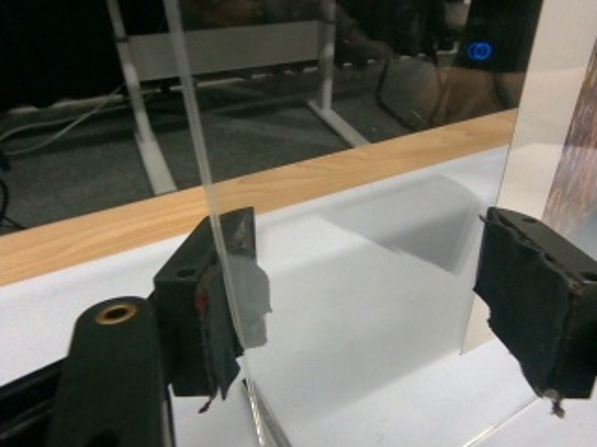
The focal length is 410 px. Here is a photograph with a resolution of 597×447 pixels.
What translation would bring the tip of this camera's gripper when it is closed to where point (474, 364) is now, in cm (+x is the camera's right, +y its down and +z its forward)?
(6.8, 6.7, 8.2)

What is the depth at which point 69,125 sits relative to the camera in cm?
168.6

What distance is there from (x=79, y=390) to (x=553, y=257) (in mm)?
82

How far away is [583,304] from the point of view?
0.067 meters

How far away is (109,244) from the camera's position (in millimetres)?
284

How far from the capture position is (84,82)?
70.75 inches

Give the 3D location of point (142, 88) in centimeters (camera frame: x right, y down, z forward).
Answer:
(-68.1, -59.5, 183.4)

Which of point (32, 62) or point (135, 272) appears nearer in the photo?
point (135, 272)

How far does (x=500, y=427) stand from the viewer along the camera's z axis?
0.169 metres

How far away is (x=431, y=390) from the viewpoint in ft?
0.600

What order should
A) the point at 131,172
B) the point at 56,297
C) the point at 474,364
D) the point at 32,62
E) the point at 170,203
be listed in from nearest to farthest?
the point at 474,364
the point at 56,297
the point at 170,203
the point at 131,172
the point at 32,62

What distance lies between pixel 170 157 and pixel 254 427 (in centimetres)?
149.3

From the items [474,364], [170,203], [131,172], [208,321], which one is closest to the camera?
[208,321]

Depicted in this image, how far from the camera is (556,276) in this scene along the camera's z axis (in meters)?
0.071

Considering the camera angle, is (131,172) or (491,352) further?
(131,172)

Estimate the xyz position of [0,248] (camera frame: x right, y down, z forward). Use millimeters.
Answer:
(-194, 16, 279)

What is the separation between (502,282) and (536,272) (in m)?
0.012

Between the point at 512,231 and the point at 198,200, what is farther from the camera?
the point at 198,200

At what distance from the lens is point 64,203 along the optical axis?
1.326 m

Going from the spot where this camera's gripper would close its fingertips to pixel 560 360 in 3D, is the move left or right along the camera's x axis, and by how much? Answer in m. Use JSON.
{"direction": "right", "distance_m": 0.030}

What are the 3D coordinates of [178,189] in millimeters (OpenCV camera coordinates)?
(-398, -115, 1385)

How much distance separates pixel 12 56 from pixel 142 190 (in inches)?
34.36

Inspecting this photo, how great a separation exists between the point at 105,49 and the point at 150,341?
1.991 metres

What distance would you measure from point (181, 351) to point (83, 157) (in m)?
1.671

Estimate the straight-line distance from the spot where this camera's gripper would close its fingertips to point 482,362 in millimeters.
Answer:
129

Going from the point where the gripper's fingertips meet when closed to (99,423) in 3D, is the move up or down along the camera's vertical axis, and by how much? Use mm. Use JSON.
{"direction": "down", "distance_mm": 22}

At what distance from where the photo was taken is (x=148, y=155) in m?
1.499
